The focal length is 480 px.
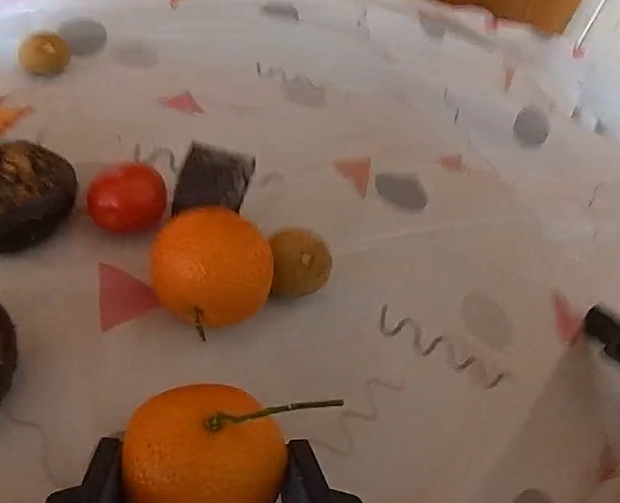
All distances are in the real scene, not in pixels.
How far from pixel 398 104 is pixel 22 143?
0.228 metres

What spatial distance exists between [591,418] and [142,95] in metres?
0.266

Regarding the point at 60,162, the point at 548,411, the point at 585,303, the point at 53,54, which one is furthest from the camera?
the point at 585,303

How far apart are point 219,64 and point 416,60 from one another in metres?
0.159

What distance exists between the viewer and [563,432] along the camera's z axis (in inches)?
6.90

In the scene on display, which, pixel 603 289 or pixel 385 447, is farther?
pixel 603 289

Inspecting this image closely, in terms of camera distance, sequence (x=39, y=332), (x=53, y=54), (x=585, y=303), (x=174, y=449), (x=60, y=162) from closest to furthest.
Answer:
(x=174, y=449), (x=39, y=332), (x=60, y=162), (x=53, y=54), (x=585, y=303)

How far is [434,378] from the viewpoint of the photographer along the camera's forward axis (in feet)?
0.552

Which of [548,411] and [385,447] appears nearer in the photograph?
[385,447]

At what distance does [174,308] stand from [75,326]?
0.032 m

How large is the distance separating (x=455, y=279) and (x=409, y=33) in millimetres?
219

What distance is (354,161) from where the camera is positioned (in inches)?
9.34

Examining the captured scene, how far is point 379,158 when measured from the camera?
24.7 centimetres

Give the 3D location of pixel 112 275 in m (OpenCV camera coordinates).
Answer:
(-0.064, 0.007, 0.146)

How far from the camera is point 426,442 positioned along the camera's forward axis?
0.148 metres

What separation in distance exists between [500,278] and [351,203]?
0.270 feet

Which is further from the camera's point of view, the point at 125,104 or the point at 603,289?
the point at 603,289

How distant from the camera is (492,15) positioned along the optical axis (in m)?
0.515

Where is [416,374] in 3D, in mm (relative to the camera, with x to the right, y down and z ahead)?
(39, 43, 166)

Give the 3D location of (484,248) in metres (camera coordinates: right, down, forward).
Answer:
(0.089, -0.004, 0.232)

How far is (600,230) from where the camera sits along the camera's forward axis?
0.309 meters

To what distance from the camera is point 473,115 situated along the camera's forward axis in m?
0.303

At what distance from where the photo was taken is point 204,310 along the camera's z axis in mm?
133
